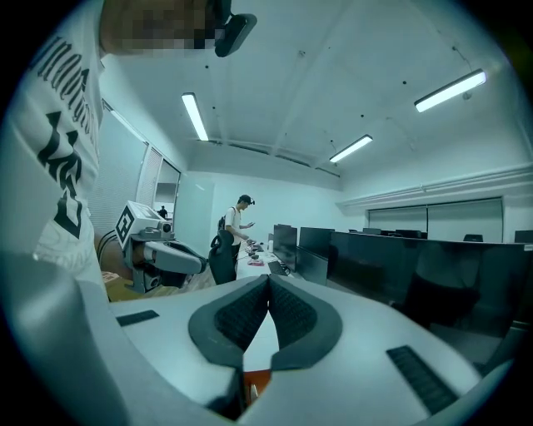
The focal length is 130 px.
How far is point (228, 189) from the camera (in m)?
3.365
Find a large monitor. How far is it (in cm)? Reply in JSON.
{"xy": [286, 235], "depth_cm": 118.6}
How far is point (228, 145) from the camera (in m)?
3.503
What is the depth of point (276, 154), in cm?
378.3
